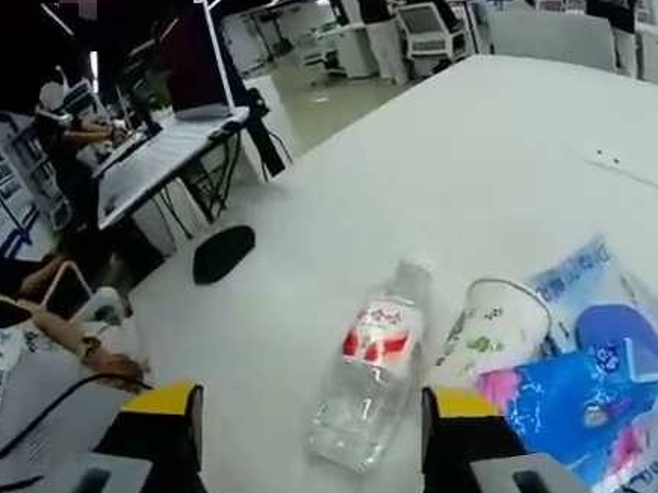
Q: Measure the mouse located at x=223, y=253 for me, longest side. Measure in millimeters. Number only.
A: 104
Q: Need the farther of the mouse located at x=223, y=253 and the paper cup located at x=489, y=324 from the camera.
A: mouse
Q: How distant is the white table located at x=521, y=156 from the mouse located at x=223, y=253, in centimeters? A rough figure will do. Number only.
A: 44
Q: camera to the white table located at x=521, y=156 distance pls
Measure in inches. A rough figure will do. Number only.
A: 14
